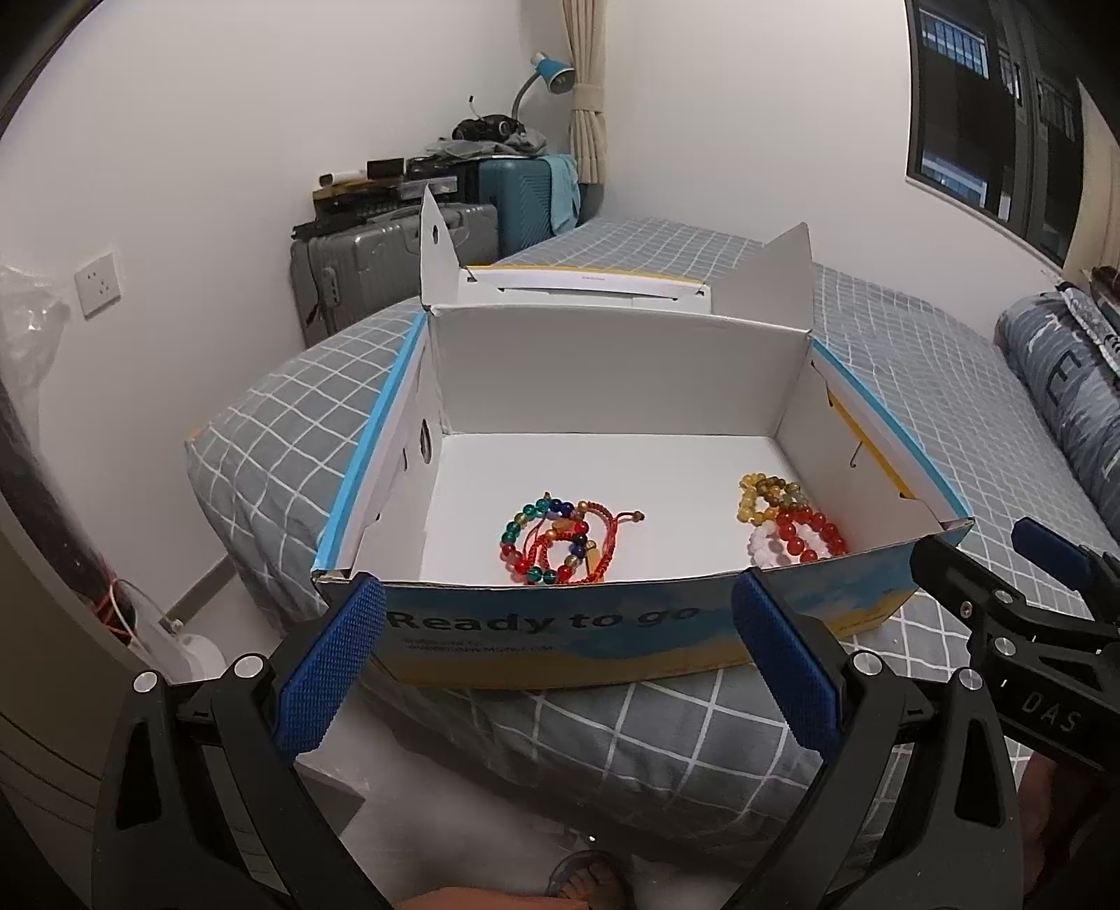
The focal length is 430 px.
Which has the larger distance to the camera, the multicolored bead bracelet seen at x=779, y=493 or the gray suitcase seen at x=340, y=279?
The gray suitcase.
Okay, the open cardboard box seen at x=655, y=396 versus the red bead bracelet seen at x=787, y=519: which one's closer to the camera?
The red bead bracelet.
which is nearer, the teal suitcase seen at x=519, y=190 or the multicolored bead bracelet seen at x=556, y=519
The multicolored bead bracelet.
